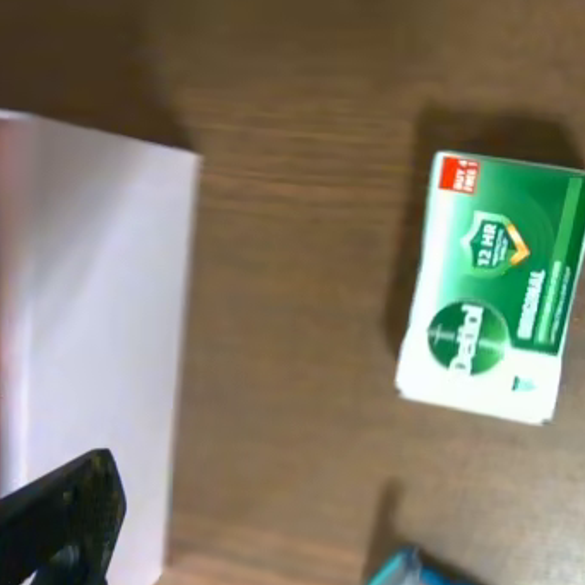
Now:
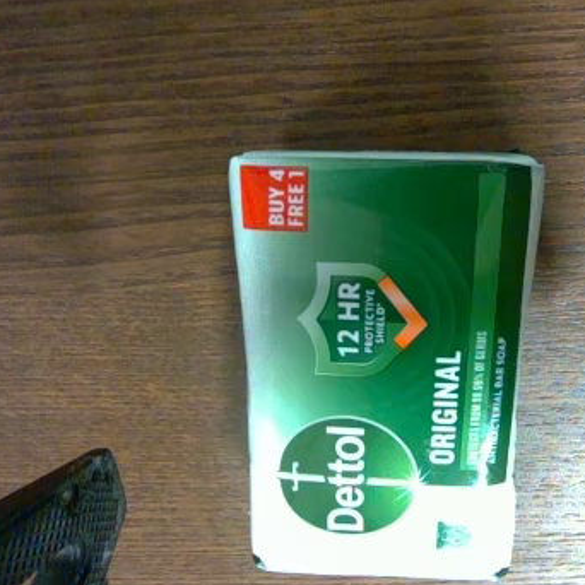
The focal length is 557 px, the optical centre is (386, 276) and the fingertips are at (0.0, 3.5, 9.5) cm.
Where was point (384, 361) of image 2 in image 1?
[502, 271]
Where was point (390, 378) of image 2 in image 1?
[503, 281]
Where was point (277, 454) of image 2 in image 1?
[430, 318]
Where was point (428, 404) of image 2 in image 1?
[521, 299]
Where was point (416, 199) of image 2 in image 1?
[534, 185]
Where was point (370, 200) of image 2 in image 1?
[510, 183]
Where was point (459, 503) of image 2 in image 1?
[529, 364]
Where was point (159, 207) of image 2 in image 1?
[368, 179]
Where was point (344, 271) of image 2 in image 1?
[489, 217]
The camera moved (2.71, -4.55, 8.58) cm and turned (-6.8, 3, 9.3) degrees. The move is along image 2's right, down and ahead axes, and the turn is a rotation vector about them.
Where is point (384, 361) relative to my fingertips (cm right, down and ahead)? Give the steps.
Same point in image 1: (502, 271)
Lens distortion: small
Corrected for the turn = (502, 271) rotated by (6.8, -3, -9.3) degrees = (465, 189)
Disparity in y = 189 - 361 = -172 px
Pixels from centre = 189 - 276 = -87 px
Depth = (focal length * move down - pixels from centre * move ahead) / disparity = (557 * (-4.55) - (-87) * 8.58) / (-172) = (-2534.35 - (-746.46)) / (-172) = -1787.89 / (-172) = 10.4 cm
Right of the camera = (x - centre x) * depth / focal length = (384 - 386) * 10.4 / 557 = 0.0 cm
Down from the camera = (y - centre y) * depth / focal length = (361 - 276) * 10.4 / 557 = 1.6 cm
From the fingertips = (right, down, depth) - fingertips = (0.0, 1.6, 10.4) - (0.0, 3.5, 9.5) = (0.0, -1.9, 0.9) cm
Would the fingertips close on that exact spot? no
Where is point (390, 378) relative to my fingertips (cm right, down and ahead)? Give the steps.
Same point in image 1: (503, 281)
Lens distortion: small
Corrected for the turn = (503, 281) rotated by (6.8, -3, -9.3) degrees = (468, 199)
Disparity in y = 199 - 378 = -179 px
Pixels from centre = 199 - 276 = -77 px
Depth = (focal length * move down - pixels from centre * move ahead) / disparity = (557 * (-4.55) - (-77) * 8.58) / (-179) = (-2534.35 - (-660.66)) / (-179) = -1873.69 / (-179) = 10.5 cm
Right of the camera = (x - centre x) * depth / focal length = (390 - 386) * 10.5 / 557 = 0.1 cm
Down from the camera = (y - centre y) * depth / focal length = (378 - 276) * 10.5 / 557 = 1.9 cm
From the fingertips = (right, down, depth) - fingertips = (0.1, 1.9, 10.5) - (0.0, 3.5, 9.5) = (0.1, -1.6, 1.0) cm
Would the fingertips close on that exact spot? maybe
